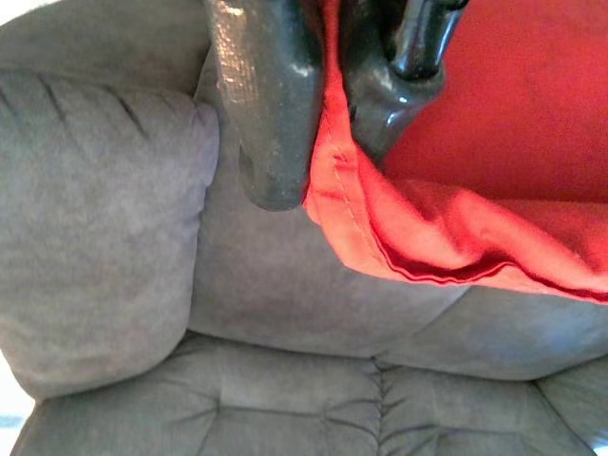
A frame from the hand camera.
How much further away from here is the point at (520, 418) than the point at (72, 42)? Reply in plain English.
Seen from the camera, the point at (520, 418) lies further off than the point at (72, 42) by about 20.8 inches.
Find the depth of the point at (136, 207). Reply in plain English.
From where the picture was taken, the point at (136, 207) is about 14.3 inches away.
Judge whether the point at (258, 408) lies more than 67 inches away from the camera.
No.
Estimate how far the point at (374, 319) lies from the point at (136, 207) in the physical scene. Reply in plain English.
The Euclidean distance from the point at (136, 207) to the point at (374, 319) measures 19.4 inches.
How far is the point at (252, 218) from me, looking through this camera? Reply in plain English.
In camera coordinates, the point at (252, 218) has a depth of 19.6 inches.
